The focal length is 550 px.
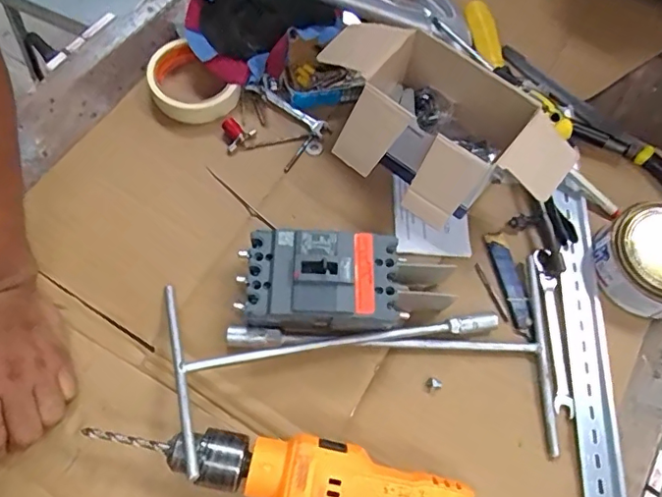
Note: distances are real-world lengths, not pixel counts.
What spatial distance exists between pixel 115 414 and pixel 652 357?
1.614 feet

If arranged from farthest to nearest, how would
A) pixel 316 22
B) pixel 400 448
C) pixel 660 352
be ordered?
pixel 316 22 > pixel 660 352 > pixel 400 448

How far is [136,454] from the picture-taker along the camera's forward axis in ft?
1.438

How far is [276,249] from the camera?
0.464 metres

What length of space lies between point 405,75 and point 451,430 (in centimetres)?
35.2

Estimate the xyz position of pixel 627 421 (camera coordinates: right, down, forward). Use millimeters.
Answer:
(269, 158, 501)

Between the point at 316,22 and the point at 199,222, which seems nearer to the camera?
the point at 199,222

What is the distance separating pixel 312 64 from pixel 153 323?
12.90 inches

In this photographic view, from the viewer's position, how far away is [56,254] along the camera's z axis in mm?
510

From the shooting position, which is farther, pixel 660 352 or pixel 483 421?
pixel 660 352

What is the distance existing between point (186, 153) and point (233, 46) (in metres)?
0.130

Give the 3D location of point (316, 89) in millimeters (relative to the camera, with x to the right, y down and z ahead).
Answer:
(-15, -172, 596)

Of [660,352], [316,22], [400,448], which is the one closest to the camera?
[400,448]

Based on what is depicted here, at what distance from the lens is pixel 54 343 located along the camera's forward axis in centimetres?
44.8

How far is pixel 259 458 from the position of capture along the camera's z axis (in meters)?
0.400

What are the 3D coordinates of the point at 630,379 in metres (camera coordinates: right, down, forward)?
(0.281, 0.123, 0.516)

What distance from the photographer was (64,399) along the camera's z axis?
435 millimetres

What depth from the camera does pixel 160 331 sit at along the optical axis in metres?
0.490

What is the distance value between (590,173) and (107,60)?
560 mm

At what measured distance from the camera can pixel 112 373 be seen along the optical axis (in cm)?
46.6

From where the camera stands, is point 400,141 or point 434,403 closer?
point 434,403

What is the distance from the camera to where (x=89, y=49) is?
0.616m

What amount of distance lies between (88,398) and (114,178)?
216 mm
